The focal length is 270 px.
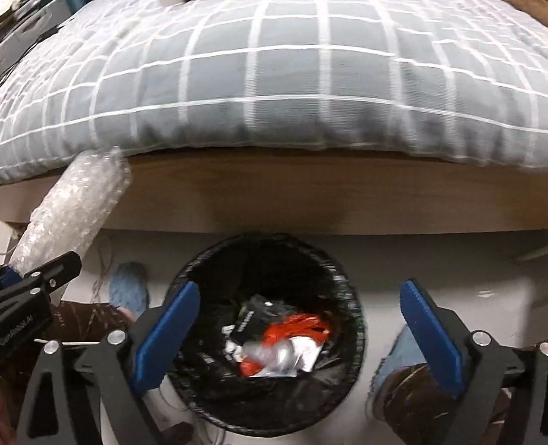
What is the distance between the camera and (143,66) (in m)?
0.17

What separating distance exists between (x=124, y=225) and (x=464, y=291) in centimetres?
74.1

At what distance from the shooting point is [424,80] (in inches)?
5.72

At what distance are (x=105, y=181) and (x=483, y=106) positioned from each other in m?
0.31

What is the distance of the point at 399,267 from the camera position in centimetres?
57.1

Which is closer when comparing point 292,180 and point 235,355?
point 292,180

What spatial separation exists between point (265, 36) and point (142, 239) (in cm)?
68.7

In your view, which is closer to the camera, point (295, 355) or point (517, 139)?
point (517, 139)

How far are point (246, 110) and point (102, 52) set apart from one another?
0.20 meters

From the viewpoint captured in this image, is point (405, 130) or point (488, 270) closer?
point (405, 130)

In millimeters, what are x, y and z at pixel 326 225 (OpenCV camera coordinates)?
(67, 4, 338)

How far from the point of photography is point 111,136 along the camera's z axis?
0.18 m

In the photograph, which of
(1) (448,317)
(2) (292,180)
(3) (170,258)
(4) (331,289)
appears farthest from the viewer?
(3) (170,258)

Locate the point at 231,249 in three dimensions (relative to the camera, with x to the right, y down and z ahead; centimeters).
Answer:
(-6.2, 3.9, 38.0)

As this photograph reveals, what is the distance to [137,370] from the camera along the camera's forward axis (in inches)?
2.38

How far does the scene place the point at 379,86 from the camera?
0.493ft

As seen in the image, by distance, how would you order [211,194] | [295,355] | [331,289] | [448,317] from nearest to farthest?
[448,317] → [211,194] → [331,289] → [295,355]

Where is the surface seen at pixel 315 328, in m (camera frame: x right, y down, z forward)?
(0.075, 0.201, 0.472)

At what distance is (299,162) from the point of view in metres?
0.23

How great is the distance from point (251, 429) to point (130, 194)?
332 millimetres

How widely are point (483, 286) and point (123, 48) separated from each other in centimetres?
82.5

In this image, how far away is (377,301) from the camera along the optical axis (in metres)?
0.55

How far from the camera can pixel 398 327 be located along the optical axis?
0.51 metres
